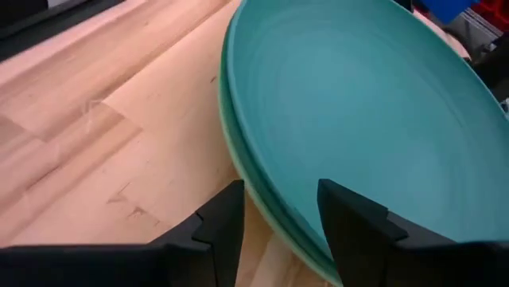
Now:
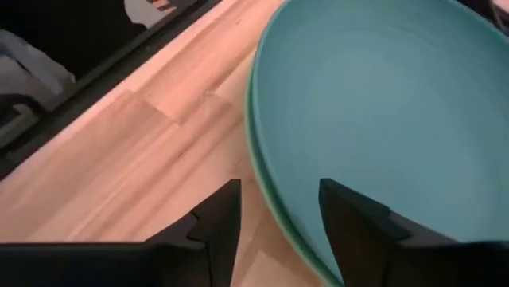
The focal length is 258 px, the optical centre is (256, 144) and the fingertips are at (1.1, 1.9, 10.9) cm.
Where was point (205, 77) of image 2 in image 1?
[92, 84]
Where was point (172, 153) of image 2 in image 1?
[28, 176]
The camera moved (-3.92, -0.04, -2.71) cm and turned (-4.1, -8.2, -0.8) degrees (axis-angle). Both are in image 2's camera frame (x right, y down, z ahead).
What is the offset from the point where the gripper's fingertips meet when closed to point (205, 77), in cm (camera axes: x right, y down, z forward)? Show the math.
Same point in image 1: (92, 84)
Lens distortion: small
With the camera's turn undone = (92, 84) rotated by (4.1, 8.2, 0.8) degrees = (138, 68)
Shift in x = 138 - 205 = -67 px
Pixels from centre = 138 - 256 = -118 px
Depth = (focal length * move right - pixels from centre * move ahead) / shift = (258 * (-3.92) - (-118) * (-2.71)) / (-67) = (-1011.36 - 319.78) / (-67) = -1331.14 / (-67) = 19.9 cm
Right of the camera = (x - centre x) * depth / focal length = (205 - 256) * 19.9 / 258 = -3.9 cm
Down from the camera = (y - centre y) * depth / focal length = (77 - 144) * 19.9 / 258 = -5.2 cm
From the fingertips = (right, down, depth) - fingertips = (-3.9, -5.2, 19.9) - (1.1, 1.9, 10.9) = (-5.0, -7.1, 9.0) cm
If I closed now, would that point be between the fingertips? no
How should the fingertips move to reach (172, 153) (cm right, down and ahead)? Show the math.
Same point in image 1: (28, 176)
Lens distortion: small
With the camera's turn undone = (28, 176) rotated by (4.1, 8.2, 0.8) degrees = (87, 152)
Shift in x = 87 - 172 = -85 px
Pixels from centre = 87 - 256 = -169 px
Depth = (focal length * move right - pixels from centre * move ahead) / shift = (258 * (-3.92) - (-169) * (-2.71)) / (-85) = (-1011.36 - 457.99) / (-85) = -1469.35 / (-85) = 17.3 cm
Right of the camera = (x - centre x) * depth / focal length = (172 - 256) * 17.3 / 258 = -5.6 cm
Down from the camera = (y - centre y) * depth / focal length = (153 - 144) * 17.3 / 258 = 0.6 cm
From the fingertips = (right, down, depth) - fingertips = (-5.6, 0.6, 17.3) - (1.1, 1.9, 10.9) = (-6.7, -1.3, 6.4) cm
If I closed now, would that point be between the fingertips? no
